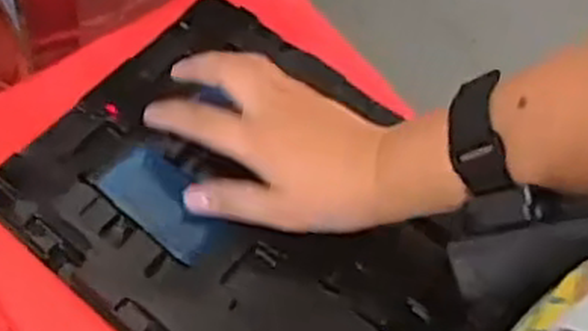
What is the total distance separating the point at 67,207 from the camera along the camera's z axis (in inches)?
19.62

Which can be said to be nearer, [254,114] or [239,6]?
[254,114]

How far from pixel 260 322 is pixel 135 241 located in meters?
0.09

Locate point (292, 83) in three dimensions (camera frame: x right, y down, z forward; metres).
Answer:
(-0.002, -0.048, 0.507)

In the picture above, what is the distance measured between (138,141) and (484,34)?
94.5 cm

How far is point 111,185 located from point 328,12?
86.3cm

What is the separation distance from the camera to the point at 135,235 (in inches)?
19.70

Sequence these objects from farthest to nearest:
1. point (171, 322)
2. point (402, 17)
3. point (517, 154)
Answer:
point (402, 17) > point (171, 322) > point (517, 154)

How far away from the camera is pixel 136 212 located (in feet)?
1.68

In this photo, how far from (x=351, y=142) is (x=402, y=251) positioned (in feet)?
0.26

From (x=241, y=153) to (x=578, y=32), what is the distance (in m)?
1.04

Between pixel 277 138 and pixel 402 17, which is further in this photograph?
pixel 402 17

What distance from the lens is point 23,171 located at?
50.5 cm

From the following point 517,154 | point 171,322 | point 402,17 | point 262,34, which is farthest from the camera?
point 402,17

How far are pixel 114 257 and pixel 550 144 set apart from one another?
242 mm

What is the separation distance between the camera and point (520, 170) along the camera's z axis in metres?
0.41

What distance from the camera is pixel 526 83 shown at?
0.41m

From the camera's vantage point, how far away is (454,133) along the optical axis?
436mm

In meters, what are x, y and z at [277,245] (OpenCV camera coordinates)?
(-0.011, 0.048, 0.513)

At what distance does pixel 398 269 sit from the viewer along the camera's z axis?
1.675ft

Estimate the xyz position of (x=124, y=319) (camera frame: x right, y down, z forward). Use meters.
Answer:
(-0.096, 0.088, 0.473)

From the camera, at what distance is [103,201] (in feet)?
1.67

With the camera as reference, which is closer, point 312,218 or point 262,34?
point 312,218
